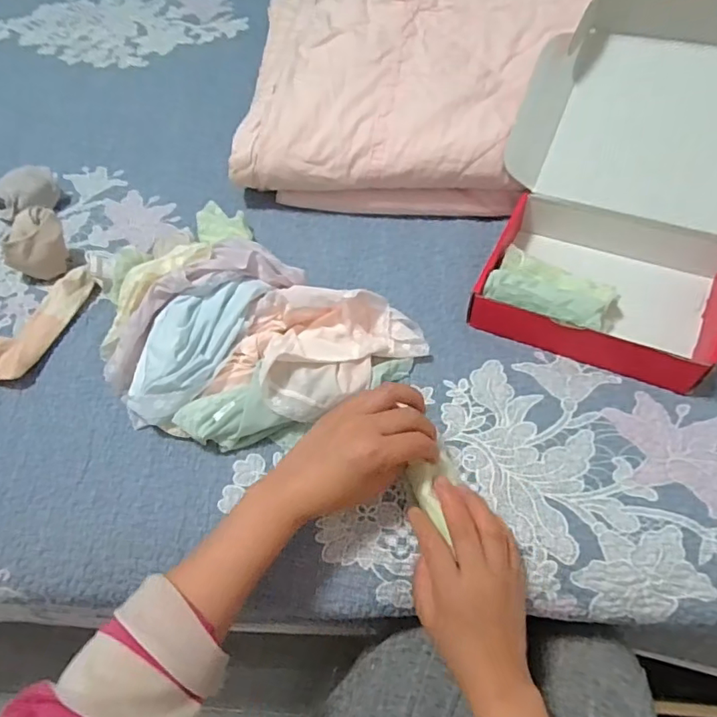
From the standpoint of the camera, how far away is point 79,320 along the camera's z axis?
0.530 meters

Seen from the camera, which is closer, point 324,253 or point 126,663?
point 126,663

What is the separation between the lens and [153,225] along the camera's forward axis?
0.621 m

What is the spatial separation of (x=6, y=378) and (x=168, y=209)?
27.8cm

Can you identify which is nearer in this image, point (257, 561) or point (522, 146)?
point (257, 561)

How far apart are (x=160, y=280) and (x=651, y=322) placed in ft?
1.547

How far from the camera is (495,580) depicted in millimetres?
376

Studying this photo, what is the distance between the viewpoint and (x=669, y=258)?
0.578 m

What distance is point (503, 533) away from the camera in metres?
0.391

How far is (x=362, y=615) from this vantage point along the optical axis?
427mm

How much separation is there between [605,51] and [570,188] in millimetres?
118

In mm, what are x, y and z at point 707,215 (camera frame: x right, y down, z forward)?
(321, -129, 549)

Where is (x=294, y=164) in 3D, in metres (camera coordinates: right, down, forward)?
(-0.072, -0.204, 0.581)

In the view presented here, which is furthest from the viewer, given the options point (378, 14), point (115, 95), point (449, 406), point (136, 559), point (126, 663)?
point (115, 95)

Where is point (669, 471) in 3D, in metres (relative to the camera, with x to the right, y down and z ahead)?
(0.255, 0.097, 0.463)

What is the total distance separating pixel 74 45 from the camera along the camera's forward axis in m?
0.770

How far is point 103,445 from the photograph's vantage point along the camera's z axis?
45.6 centimetres

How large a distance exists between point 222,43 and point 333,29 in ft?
0.824

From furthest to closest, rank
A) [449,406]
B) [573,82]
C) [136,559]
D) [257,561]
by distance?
[573,82] → [449,406] → [136,559] → [257,561]

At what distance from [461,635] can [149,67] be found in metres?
0.821

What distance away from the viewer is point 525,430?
484 mm

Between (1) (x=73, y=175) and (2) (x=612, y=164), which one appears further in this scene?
(1) (x=73, y=175)
